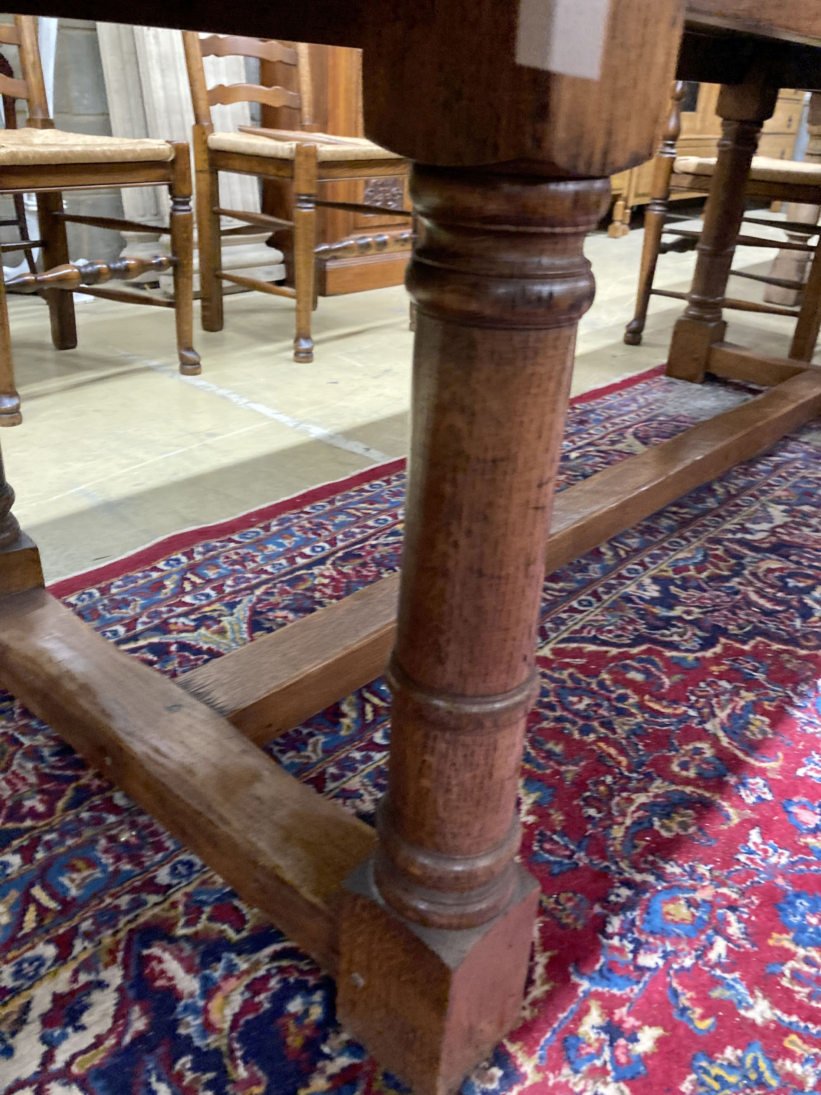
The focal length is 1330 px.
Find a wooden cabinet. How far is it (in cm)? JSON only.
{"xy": [372, 192], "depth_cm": 351.7}
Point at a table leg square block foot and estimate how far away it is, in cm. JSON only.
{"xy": [693, 348], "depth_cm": 282.8}
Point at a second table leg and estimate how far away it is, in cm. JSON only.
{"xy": [719, 226], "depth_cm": 263.7}
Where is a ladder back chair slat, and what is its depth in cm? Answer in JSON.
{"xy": [246, 89], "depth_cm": 291.8}
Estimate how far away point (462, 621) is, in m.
1.38
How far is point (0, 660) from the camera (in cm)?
176.0
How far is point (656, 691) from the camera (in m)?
1.86
